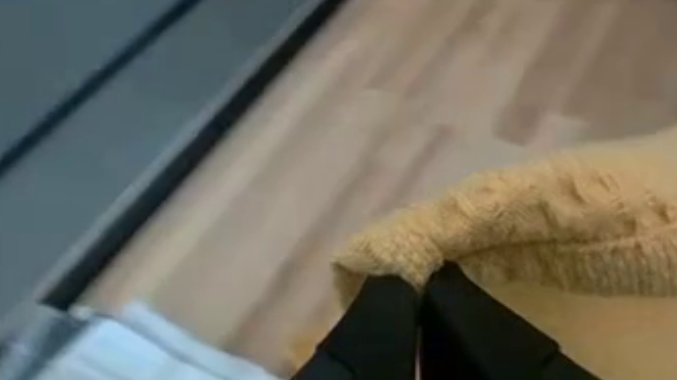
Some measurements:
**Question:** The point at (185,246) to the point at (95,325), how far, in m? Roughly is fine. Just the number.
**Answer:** 0.13

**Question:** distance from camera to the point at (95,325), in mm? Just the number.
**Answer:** 487

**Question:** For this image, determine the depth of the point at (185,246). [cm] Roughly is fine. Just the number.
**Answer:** 59

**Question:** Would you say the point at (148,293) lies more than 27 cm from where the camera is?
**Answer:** Yes.

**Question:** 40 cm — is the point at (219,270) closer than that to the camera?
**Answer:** No.

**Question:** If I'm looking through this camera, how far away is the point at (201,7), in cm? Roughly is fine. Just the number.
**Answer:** 229

